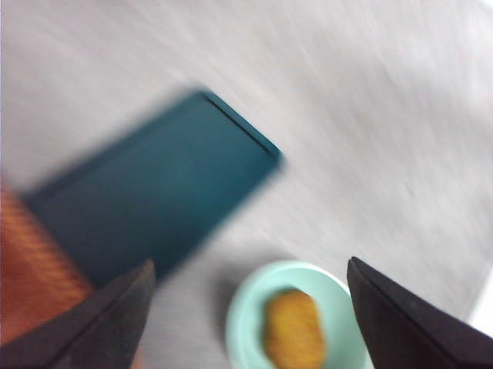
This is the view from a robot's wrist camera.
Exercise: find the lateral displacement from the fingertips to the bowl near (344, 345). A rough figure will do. 8 centimeters right
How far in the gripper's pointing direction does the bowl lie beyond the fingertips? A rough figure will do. around 14 centimeters
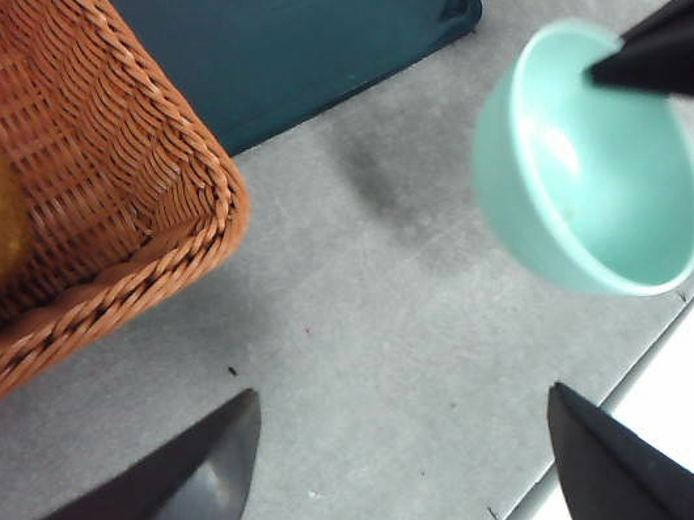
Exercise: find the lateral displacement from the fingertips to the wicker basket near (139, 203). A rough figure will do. 13 centimeters left
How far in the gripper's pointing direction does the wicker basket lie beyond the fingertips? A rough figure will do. around 18 centimeters
